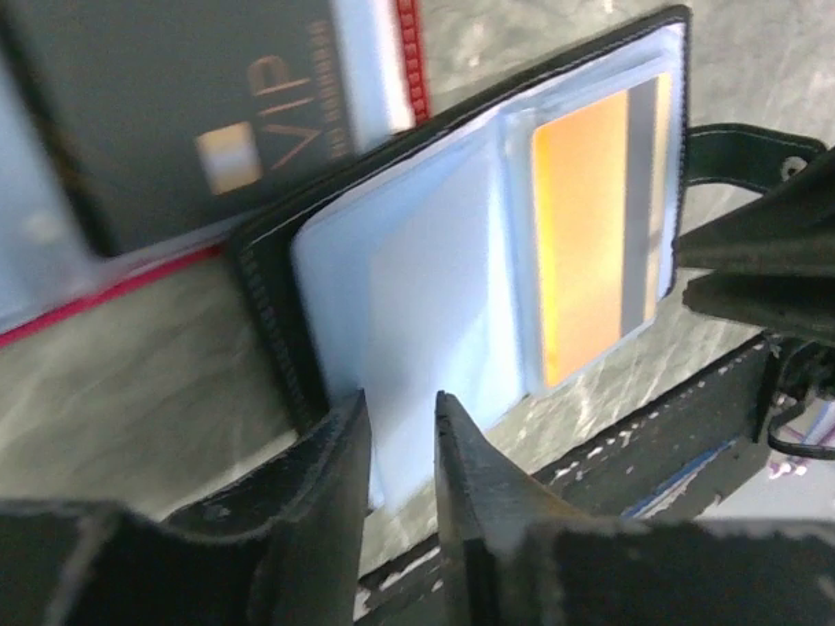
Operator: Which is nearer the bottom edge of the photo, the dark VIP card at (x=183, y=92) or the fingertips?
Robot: the fingertips
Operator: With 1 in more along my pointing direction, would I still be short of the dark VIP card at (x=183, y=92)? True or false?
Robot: false
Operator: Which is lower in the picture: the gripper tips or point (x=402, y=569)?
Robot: point (x=402, y=569)
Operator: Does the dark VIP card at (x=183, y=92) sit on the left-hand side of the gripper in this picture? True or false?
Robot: true
